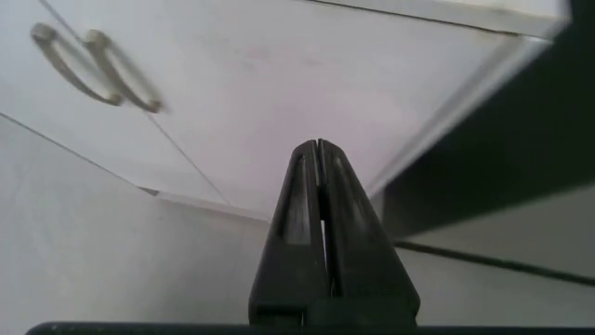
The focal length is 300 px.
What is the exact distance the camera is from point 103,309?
0.871 metres

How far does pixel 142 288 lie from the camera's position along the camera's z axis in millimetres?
890

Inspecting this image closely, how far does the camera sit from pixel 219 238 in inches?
36.87

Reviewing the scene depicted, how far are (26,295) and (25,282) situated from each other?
3.7 centimetres

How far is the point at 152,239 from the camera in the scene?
928 millimetres

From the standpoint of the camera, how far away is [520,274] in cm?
89.9

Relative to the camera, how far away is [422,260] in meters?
0.922

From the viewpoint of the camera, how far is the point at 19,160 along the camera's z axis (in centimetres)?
95.6

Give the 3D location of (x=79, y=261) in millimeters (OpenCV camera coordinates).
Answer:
(-635, 280, 893)

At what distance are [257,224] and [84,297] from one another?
21.14 inches

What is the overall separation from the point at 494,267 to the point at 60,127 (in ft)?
3.733

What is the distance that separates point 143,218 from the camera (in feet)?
3.068

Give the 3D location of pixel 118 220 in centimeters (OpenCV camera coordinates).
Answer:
(-53.6, 16.3, 92.4)

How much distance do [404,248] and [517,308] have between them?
35.5 centimetres
